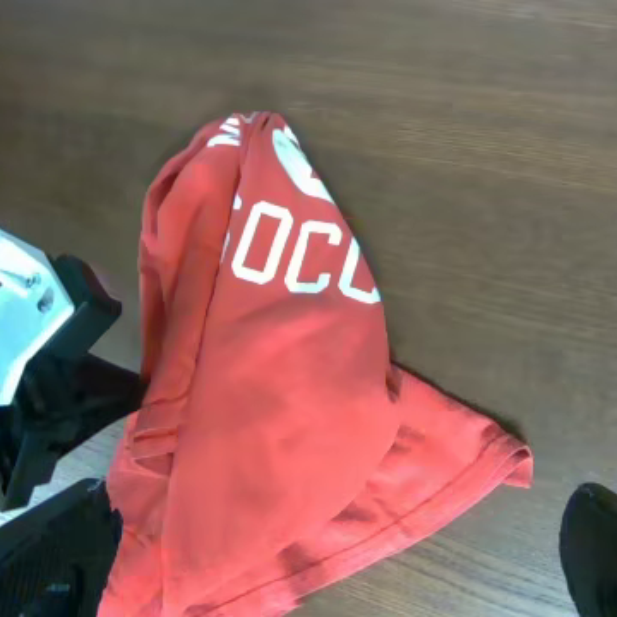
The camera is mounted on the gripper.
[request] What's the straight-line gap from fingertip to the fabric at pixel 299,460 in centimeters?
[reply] It measures 27.2 centimeters.
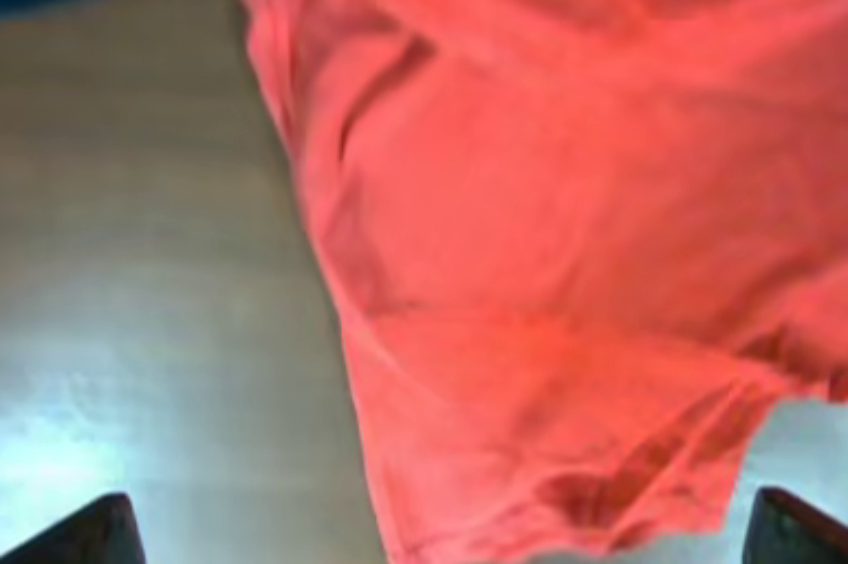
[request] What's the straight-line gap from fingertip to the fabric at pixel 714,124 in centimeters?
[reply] It measures 26.8 centimeters.
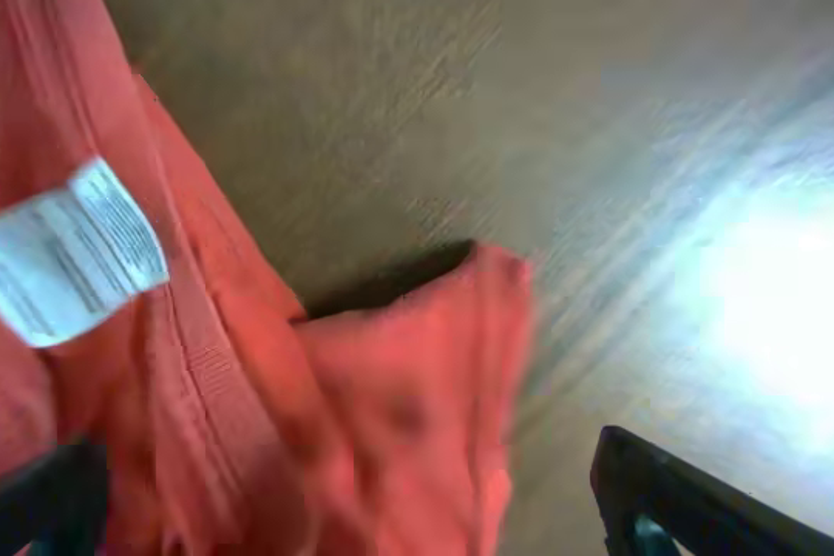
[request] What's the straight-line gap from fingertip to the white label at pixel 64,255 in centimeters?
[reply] It measures 9.3 centimeters.
